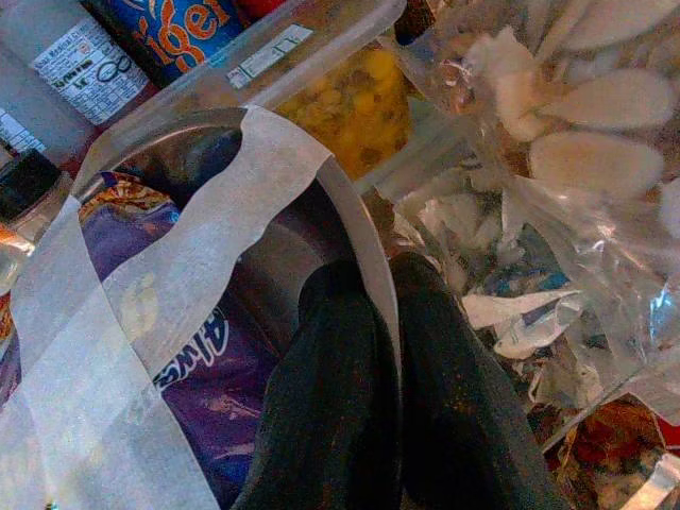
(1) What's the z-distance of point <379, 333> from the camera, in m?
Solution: 0.071 metres
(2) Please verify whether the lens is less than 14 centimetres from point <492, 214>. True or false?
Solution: false
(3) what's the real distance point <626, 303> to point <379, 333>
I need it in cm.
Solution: 6.6 centimetres
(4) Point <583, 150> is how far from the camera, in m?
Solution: 0.105 metres
